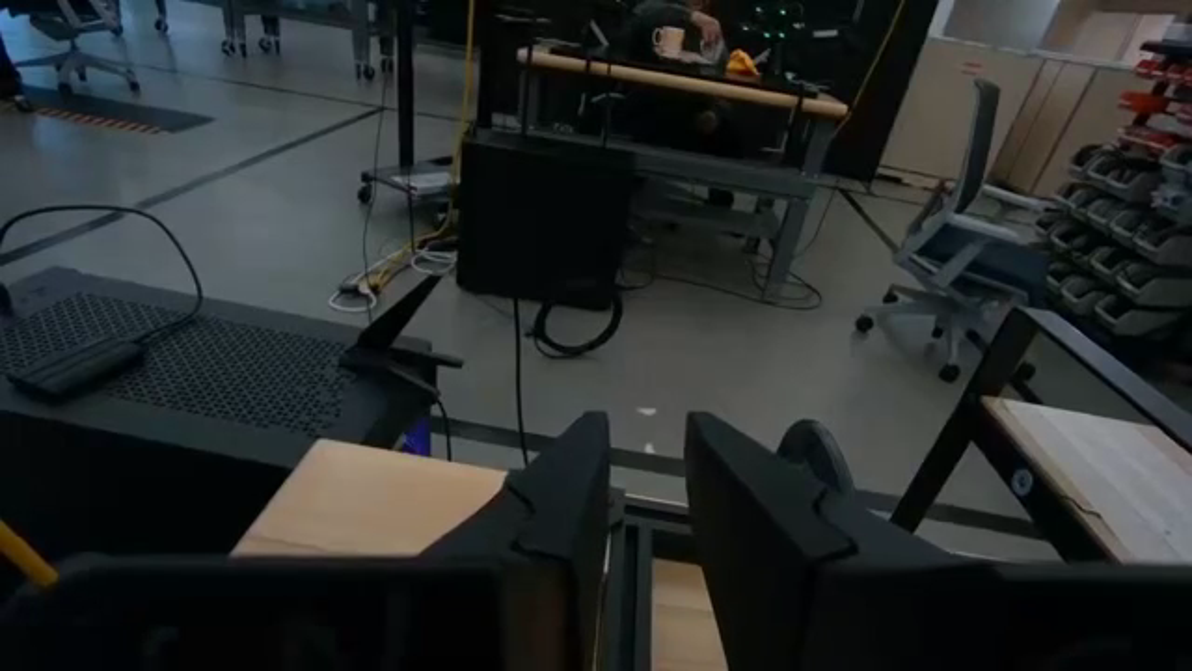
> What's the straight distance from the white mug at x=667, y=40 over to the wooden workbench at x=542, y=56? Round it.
~59 cm
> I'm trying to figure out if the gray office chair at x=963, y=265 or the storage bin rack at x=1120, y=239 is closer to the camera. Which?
the gray office chair
